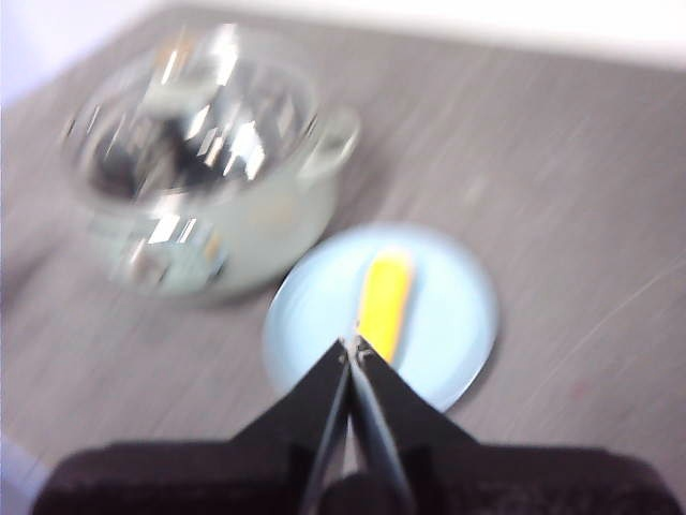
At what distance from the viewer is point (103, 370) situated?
447mm

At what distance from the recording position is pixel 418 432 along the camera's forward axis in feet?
0.271

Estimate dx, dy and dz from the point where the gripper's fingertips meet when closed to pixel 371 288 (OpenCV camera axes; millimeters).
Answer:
(18, 3, 299)

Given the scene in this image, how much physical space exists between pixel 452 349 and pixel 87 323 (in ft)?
1.174

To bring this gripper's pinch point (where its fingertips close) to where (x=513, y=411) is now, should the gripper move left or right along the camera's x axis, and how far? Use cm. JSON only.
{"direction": "right", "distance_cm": 12.8}

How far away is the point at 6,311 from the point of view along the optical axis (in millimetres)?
505

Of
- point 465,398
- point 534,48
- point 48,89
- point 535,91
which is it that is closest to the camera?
point 465,398

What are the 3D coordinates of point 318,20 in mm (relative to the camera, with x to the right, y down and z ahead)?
(-58, -415, 857)

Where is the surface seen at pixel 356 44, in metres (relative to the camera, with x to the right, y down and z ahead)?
(0.008, -0.344, 0.789)

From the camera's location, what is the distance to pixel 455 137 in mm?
614

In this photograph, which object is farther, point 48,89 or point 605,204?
point 48,89

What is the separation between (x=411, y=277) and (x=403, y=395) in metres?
0.379

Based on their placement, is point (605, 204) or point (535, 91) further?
point (535, 91)

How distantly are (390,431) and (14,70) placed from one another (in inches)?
39.14

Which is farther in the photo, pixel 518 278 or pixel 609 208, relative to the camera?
pixel 609 208

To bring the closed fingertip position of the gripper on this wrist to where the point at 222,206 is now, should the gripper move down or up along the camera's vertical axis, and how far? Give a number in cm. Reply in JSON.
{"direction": "up", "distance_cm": 6.6}

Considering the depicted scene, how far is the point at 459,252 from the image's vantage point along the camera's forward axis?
49.3cm

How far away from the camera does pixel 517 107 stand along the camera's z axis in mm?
637

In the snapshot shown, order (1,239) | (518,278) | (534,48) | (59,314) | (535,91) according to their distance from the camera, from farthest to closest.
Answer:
1. (534,48)
2. (535,91)
3. (1,239)
4. (59,314)
5. (518,278)

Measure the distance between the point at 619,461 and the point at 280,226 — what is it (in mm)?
393

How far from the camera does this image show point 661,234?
47.8 cm

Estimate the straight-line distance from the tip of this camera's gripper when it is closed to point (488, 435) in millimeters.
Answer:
285

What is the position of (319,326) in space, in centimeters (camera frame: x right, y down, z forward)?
(-3.0, 6.6, 44.8)

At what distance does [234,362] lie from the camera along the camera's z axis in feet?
1.443

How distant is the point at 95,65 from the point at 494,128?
68.5 centimetres

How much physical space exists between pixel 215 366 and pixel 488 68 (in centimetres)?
55.7

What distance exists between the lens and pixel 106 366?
0.450 meters
